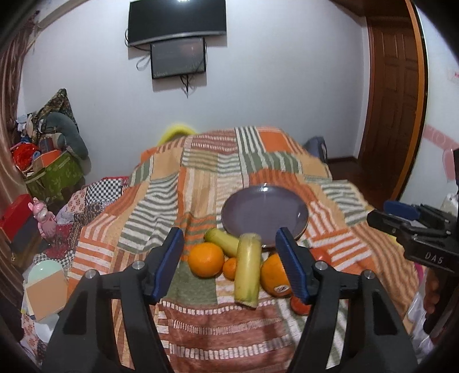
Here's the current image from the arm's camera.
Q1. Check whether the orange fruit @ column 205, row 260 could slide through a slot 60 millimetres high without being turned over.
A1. yes

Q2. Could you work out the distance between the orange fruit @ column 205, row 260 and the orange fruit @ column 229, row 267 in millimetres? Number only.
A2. 40

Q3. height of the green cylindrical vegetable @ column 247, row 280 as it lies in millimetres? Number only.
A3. 53

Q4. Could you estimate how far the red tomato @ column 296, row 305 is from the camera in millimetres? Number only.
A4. 189

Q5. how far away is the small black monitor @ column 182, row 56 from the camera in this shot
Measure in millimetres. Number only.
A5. 954

